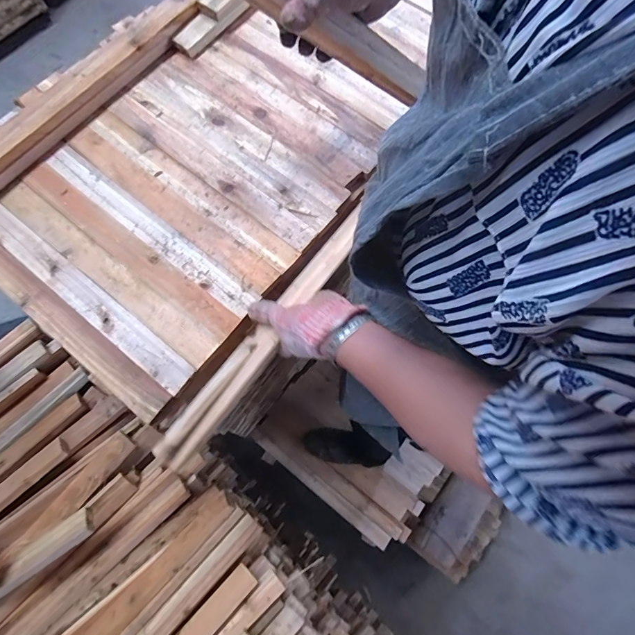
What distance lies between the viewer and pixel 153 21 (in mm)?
625

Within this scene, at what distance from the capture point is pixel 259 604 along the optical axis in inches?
25.73

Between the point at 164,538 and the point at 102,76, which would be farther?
the point at 164,538

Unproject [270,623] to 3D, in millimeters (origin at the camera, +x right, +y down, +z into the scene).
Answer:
(-82, 531, 666)

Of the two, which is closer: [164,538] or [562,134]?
[562,134]

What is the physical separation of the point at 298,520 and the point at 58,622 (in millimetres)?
1369

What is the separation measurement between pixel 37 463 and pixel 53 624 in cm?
25.9

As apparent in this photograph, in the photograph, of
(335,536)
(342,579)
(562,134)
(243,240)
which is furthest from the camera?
(335,536)

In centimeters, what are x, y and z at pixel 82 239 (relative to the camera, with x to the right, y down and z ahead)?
(-32.4, -10.8, 53.0)

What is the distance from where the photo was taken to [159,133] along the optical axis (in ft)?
1.956

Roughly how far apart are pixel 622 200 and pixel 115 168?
2.046 feet

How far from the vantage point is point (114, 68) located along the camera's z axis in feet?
1.945

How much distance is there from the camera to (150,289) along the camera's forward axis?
51.4cm

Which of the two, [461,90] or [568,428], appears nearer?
[568,428]

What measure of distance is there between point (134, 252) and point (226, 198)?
0.491ft

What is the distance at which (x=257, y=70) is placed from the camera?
648 mm

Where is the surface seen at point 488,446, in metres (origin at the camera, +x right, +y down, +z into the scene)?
(0.115, 0.087, 0.263)

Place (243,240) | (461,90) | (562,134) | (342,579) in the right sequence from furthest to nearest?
1. (342,579)
2. (243,240)
3. (461,90)
4. (562,134)

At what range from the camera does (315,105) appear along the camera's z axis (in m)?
0.632

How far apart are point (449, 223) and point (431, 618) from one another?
2.254m

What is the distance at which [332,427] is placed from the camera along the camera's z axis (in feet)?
3.931

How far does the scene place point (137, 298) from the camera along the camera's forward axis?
509 millimetres

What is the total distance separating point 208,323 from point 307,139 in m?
0.329
